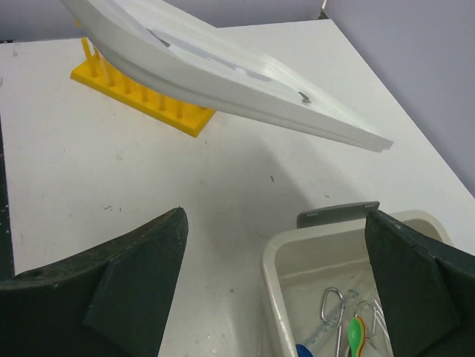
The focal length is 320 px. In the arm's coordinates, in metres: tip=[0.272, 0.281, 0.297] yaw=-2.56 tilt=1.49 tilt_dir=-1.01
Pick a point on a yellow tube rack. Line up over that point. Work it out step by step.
Yellow tube rack: at (187, 117)
Where the gripper would land: (222, 331)
Gap right in the picture: about -0.094 m
Gap up in the picture: about 0.318 m
Picture right, in the arm's axes = (cos(yaw), sin(yaw)) = (cos(-2.56), sin(-2.56)) = (-0.836, -0.549)
Picture up, in the arm's axes = (-sin(yaw), cos(yaw)) = (0.549, -0.836)
Move = gap right * picture right + gap up * picture up = -0.094 * (-0.836, -0.549) + 0.318 * (0.549, -0.836) = (0.253, -0.214) m
New position = tip + move = (0.272, 0.281) + (0.253, -0.214) = (0.525, 0.067) m
Length of the move = sqrt(0.253^2 + (-0.214)^2) = 0.331 m
Lined up before the move (within 0.02 m)? 0.331 >= 0.02, so no
